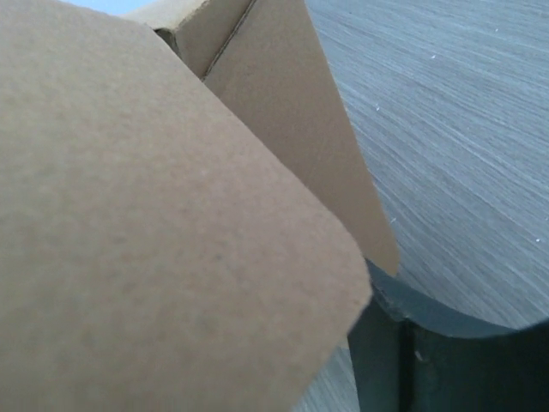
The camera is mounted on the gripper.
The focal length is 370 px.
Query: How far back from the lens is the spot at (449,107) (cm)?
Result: 30.1cm
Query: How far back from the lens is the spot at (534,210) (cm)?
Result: 22.5cm
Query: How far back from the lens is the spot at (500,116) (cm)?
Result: 27.3cm
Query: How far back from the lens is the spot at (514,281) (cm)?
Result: 20.9cm
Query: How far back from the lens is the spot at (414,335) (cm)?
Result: 6.5cm
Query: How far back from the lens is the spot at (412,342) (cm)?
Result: 6.5cm
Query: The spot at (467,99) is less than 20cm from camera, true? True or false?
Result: False
